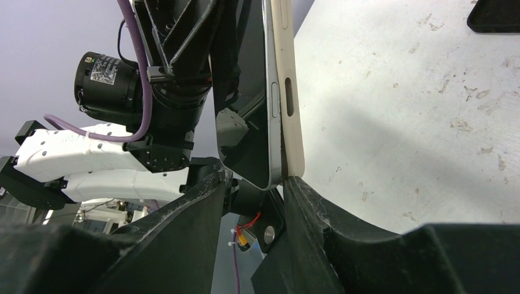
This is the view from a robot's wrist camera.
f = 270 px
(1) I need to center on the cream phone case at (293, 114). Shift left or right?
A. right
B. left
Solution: A
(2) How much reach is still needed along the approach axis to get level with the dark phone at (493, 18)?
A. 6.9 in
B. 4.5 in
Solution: A
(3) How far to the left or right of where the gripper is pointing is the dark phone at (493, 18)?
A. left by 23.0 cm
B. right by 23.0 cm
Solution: B
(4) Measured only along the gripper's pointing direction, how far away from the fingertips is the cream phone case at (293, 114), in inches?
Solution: 0.9 in.
